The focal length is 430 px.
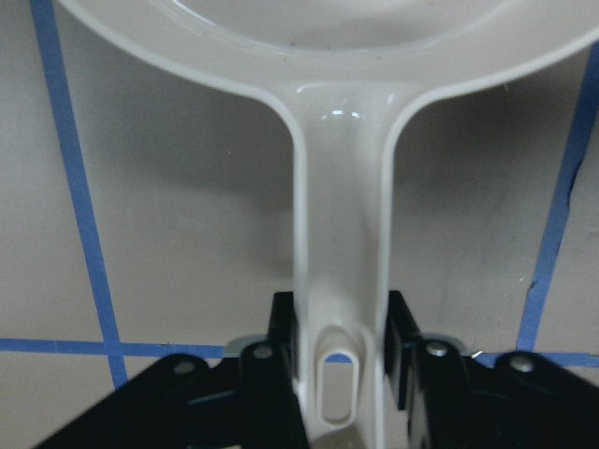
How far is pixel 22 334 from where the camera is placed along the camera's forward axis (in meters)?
0.248

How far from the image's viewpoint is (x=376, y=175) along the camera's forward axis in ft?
0.510

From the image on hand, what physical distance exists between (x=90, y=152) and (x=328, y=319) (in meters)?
0.144

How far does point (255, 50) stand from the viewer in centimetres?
17.2

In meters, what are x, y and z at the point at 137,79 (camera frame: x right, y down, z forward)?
(-0.077, -0.067, 0.200)

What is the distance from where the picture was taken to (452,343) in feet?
0.361

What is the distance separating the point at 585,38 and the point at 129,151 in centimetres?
19.1

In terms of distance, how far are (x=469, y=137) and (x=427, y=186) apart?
1.17 inches

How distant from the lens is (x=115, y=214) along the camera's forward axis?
0.729ft

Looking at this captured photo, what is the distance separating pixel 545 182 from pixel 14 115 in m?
0.258

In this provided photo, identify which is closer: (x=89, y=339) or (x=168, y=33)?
(x=168, y=33)

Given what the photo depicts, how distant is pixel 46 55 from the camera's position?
0.198 meters

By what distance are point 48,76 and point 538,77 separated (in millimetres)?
225

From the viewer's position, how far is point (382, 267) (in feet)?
0.502

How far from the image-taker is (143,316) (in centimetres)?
24.1

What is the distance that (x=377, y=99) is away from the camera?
6.02 inches

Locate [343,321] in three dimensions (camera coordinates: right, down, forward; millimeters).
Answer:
(15, 36, 159)

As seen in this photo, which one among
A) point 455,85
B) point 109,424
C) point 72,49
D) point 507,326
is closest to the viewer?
point 109,424

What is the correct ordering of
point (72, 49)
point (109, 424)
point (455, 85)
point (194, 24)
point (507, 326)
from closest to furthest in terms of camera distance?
point (109, 424) < point (455, 85) < point (194, 24) < point (72, 49) < point (507, 326)

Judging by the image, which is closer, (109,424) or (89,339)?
(109,424)

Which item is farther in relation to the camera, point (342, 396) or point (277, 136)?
point (342, 396)

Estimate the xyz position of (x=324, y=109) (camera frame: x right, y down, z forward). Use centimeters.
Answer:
(0.7, -4.1, 15.5)

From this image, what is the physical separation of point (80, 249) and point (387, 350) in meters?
0.173
